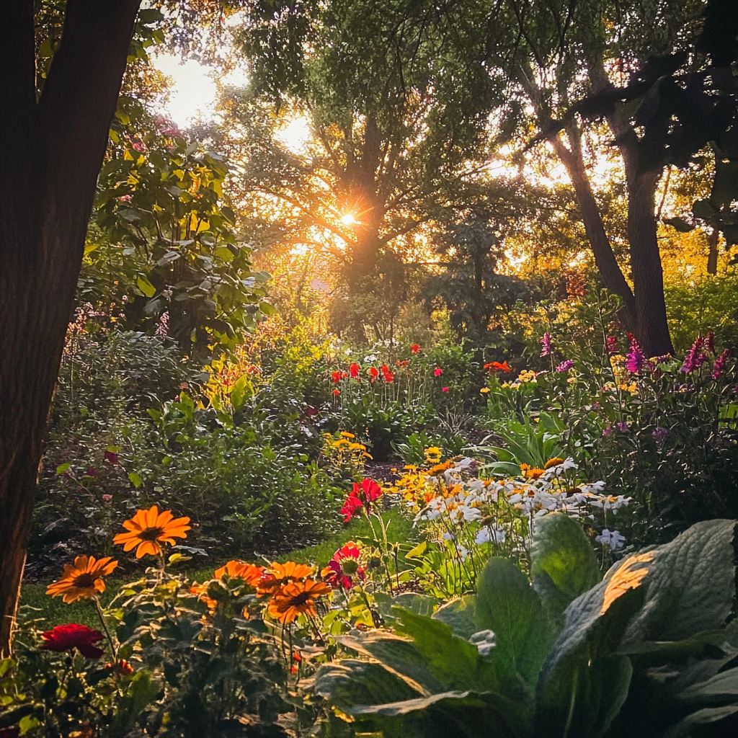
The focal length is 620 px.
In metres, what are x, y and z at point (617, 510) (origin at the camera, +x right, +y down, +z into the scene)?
(1.03, 0.59, 2.58)

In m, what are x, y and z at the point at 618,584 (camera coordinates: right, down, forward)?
(0.43, 0.37, 1.07)

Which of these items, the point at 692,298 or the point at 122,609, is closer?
the point at 122,609

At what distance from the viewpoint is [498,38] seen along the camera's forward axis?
11.3 ft

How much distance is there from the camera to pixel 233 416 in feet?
16.4

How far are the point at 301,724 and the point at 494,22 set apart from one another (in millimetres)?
3346

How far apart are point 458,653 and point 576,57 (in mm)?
4671

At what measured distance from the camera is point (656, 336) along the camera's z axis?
7848 mm

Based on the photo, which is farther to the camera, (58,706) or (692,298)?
(692,298)

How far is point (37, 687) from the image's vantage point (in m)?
1.08

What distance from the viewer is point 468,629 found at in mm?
1396

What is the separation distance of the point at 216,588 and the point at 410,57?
5480mm

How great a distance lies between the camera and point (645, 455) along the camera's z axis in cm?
254

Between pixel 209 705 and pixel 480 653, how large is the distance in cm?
49

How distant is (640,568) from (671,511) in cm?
155

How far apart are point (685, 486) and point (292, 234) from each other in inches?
665

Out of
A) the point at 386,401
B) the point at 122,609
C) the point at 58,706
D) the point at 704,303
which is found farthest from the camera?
the point at 704,303

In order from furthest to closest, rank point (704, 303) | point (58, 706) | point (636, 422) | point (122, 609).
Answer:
point (704, 303) → point (636, 422) → point (122, 609) → point (58, 706)

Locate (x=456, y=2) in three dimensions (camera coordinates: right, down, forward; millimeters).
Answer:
(453, -1895, 3215)

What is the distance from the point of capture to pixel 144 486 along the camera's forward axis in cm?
361

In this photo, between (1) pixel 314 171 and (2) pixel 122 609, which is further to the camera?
(1) pixel 314 171

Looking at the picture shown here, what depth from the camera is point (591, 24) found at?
3.93m

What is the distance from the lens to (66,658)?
3.66ft
